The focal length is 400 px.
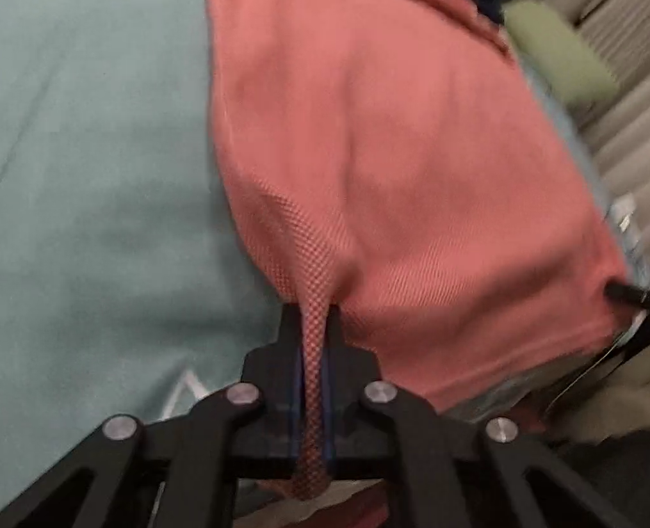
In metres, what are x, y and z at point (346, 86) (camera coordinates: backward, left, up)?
(-0.181, -0.011, 0.087)

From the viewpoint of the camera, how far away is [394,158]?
0.176m

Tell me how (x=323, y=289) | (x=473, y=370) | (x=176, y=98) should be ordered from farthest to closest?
(x=473, y=370) > (x=176, y=98) > (x=323, y=289)

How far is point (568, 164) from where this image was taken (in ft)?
1.062

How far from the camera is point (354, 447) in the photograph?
72 mm

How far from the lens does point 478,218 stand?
19.2cm

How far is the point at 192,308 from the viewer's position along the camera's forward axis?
12.0 centimetres

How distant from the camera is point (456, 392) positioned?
16.2cm

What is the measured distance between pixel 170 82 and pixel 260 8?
0.080 m

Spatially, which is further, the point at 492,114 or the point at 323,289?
the point at 492,114

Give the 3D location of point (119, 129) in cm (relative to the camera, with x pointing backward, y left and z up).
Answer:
(-12.9, 7.8, 5.0)

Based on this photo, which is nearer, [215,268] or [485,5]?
[215,268]

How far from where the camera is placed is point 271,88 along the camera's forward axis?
15.7cm

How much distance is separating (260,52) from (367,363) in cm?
14.7

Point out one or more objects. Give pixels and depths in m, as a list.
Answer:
- teal bedspread [6, 172]: 0.107 m

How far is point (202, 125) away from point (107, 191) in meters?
0.047

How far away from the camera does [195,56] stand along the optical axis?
0.516 ft

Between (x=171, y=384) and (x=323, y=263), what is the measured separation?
0.059 metres
